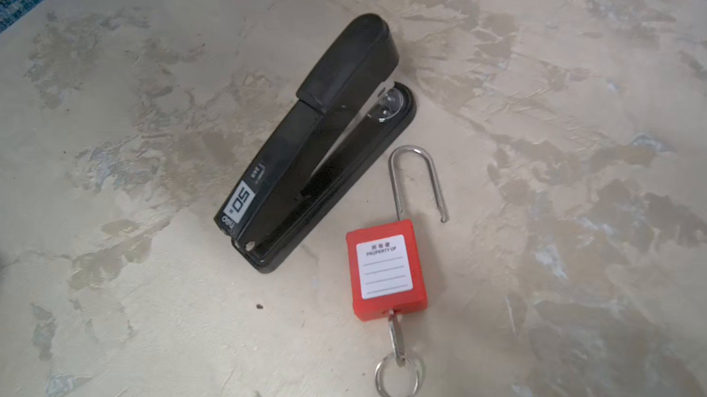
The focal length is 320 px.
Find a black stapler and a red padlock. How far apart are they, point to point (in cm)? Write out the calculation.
Black stapler: at (283, 195), depth ≈ 18.2 cm
Red padlock: at (384, 264), depth ≈ 17.4 cm
Difference across the image ≈ 6.8 cm
Depth difference = 18.2 − 17.4 = 0.8 cm
Total distance = √(difference across the image² + depth difference²) = √(6.8² + 0.8²) = 6.8 cm
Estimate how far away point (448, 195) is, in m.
0.209
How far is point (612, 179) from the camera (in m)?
0.200
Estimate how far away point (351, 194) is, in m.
0.217
